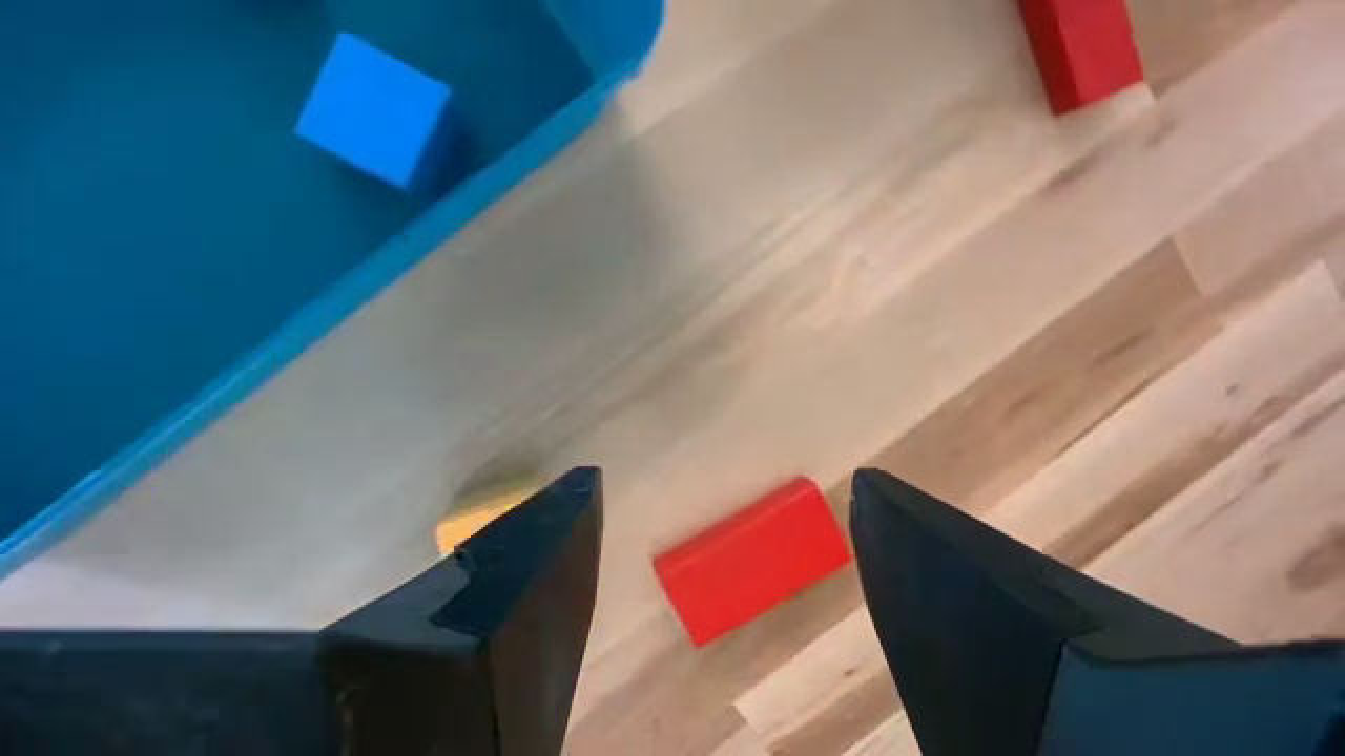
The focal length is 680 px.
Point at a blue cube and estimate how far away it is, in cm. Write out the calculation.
Location: (375, 112)
Opposite edges: (355, 166), (409, 67)
Size in the image = sqrt((409 - 355)**2 + (166 - 67)**2) = 113 px
True size ~ 2.9 cm
Depth = focal length * true size / size in the image = 680 * 2.9 / 113 = 17.5 cm
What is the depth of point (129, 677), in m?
0.034
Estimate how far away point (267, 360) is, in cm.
15.0
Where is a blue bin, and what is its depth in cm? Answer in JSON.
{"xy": [202, 240], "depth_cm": 19.8}
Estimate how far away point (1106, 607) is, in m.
0.065
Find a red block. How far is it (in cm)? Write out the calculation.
Location: (772, 549)
Opposite edges: (672, 606), (832, 516)
Size in the image = sqrt((832 - 672)**2 + (606 - 516)**2) = 184 px
True size ~ 6.0 cm
Depth = focal length * true size / size in the image = 680 * 6.0 / 184 = 22.2 cm
